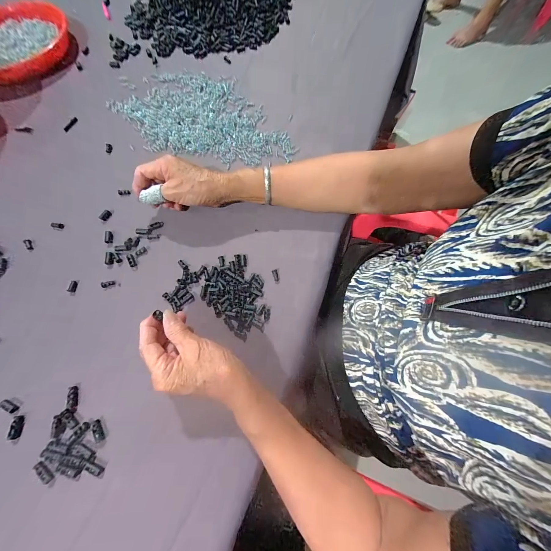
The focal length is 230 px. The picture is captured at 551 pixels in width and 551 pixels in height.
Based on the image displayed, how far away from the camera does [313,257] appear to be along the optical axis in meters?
0.358

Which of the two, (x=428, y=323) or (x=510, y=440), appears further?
(x=428, y=323)

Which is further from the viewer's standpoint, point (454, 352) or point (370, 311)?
point (370, 311)

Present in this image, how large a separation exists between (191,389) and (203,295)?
0.133 metres

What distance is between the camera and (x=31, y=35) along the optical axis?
50.2 cm

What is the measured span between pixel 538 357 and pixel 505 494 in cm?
9.0

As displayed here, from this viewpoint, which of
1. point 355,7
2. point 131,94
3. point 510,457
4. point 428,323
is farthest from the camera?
point 355,7

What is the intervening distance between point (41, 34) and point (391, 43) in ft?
3.044

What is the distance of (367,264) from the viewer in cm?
37.7

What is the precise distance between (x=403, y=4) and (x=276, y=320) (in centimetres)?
92.5

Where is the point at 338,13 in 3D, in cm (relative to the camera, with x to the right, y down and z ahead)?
(17.1, -70.6, 62.5)

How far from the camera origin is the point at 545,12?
1.365 m

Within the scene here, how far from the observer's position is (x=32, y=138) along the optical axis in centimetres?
44.0

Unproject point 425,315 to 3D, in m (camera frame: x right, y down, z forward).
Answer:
(0.152, 0.041, 0.236)

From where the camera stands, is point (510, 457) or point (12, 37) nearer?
point (510, 457)

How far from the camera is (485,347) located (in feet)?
0.572

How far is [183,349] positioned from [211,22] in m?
0.701

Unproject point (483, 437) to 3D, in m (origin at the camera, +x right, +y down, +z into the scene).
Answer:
(0.146, 0.114, 0.163)

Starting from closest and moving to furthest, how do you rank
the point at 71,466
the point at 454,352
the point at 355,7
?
the point at 454,352, the point at 71,466, the point at 355,7

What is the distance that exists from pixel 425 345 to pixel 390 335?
51mm

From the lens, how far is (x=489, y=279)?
7.68 inches

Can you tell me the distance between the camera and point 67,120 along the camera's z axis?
446 millimetres

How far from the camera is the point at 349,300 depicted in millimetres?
339
